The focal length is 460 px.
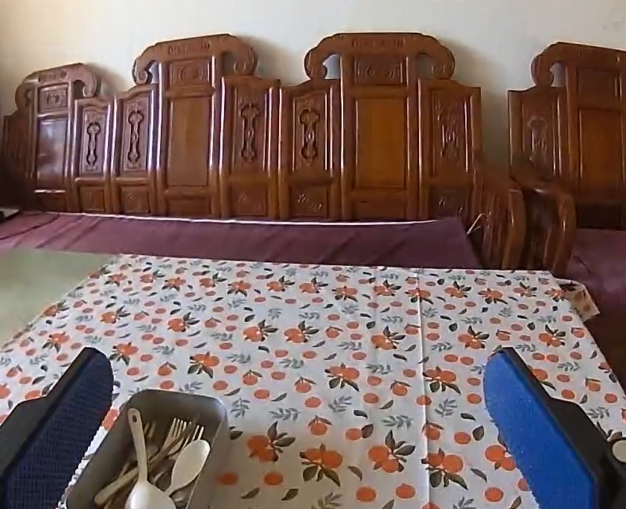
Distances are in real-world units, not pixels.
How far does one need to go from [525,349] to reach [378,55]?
3.849 feet

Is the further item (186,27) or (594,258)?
(186,27)

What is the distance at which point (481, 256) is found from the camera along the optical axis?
129.2 centimetres

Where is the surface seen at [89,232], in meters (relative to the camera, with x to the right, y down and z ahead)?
(-0.812, -0.073, 1.530)

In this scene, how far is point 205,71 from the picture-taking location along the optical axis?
5.230 ft

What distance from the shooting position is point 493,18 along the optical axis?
1.379 meters

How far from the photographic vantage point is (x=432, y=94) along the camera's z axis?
1.466 metres

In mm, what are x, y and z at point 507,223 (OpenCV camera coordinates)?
(465, -68, 1027)

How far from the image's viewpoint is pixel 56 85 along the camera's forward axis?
172.4cm

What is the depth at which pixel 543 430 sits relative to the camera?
0.085m

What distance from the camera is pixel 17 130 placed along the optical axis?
71.51 inches

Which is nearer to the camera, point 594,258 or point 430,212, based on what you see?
point 594,258

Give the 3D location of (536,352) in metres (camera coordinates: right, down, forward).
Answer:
(0.349, 0.156, 0.647)

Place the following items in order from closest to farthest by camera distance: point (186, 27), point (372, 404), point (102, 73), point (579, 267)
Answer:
1. point (372, 404)
2. point (579, 267)
3. point (186, 27)
4. point (102, 73)

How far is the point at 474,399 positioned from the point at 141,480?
1.386ft

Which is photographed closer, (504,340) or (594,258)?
(504,340)

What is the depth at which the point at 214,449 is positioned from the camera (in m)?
0.447

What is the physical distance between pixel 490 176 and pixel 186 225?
1.024 m

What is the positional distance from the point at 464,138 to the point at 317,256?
67.0cm

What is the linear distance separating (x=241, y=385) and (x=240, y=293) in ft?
0.920

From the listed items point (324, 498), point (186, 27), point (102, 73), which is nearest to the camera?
point (324, 498)

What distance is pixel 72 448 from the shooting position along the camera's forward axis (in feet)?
0.288

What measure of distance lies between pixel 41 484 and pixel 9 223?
2.017m
